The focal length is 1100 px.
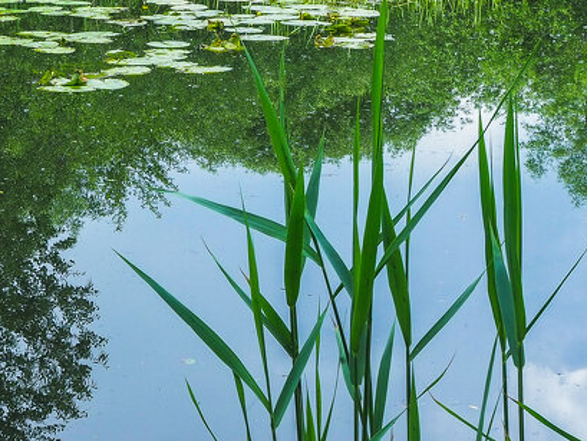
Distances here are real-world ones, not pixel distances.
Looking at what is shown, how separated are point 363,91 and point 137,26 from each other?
1.82 m

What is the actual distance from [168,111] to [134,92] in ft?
1.03

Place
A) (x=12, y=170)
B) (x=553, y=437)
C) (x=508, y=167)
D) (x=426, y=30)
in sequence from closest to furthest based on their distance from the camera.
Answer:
(x=508, y=167) → (x=553, y=437) → (x=12, y=170) → (x=426, y=30)

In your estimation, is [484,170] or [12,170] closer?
[484,170]

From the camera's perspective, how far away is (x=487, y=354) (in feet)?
8.29

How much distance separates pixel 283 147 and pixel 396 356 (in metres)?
1.59

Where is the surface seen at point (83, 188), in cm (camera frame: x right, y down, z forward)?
(-65, -10, 338)

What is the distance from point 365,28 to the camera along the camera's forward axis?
6.13m

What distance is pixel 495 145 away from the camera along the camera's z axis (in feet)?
13.2

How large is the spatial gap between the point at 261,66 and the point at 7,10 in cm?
201

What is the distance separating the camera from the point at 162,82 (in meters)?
4.68

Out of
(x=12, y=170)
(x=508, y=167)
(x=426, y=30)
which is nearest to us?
(x=508, y=167)

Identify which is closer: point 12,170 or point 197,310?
point 197,310

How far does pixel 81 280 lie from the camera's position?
277 centimetres

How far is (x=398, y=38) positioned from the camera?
5.95 m

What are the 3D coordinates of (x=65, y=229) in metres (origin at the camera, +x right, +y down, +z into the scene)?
(-0.65, 0.03, 3.08)

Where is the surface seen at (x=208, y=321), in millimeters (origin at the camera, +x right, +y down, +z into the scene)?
(-195, 228, 2524)

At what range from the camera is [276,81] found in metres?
4.59

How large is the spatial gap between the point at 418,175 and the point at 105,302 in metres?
1.23

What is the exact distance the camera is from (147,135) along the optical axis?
3934 millimetres

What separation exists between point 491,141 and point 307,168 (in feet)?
2.75

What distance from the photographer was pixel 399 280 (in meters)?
1.41

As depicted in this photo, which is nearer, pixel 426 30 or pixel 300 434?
pixel 300 434
